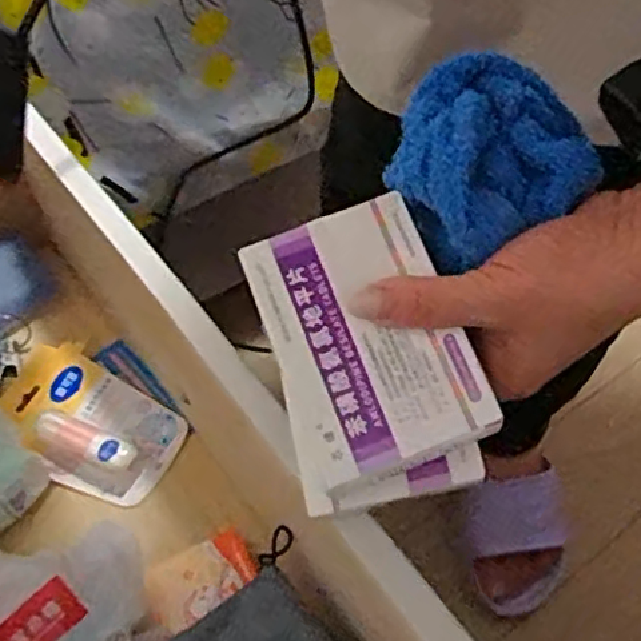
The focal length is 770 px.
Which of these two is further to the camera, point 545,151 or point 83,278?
point 83,278

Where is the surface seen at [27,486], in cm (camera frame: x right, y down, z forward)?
(-16.3, 9.3, 43.7)

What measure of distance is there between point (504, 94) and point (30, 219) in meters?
0.38

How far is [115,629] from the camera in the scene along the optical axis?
0.35 meters

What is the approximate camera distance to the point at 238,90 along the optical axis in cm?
66.6

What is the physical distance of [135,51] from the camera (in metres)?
0.60

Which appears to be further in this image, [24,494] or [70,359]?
[70,359]

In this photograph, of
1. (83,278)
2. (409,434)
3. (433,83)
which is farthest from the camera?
(83,278)

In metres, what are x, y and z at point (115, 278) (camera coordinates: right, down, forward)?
(-0.147, -0.030, 0.567)

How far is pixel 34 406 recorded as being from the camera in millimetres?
484

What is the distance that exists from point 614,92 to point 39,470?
1.170ft

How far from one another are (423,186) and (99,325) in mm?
326

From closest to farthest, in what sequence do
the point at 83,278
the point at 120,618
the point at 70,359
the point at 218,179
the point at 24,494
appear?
the point at 120,618, the point at 24,494, the point at 70,359, the point at 83,278, the point at 218,179

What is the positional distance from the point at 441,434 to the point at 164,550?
22.6 centimetres

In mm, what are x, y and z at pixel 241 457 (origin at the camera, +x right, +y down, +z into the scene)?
(-49, 85, 481)

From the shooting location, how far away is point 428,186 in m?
0.29

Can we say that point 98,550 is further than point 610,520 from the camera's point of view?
No

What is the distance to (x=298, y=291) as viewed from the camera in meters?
0.31

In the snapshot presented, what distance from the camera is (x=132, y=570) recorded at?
0.38m

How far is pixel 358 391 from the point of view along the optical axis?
0.30 m

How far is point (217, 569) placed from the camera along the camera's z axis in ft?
1.35

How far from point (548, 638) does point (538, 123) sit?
0.57m

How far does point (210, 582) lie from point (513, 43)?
13.81 inches
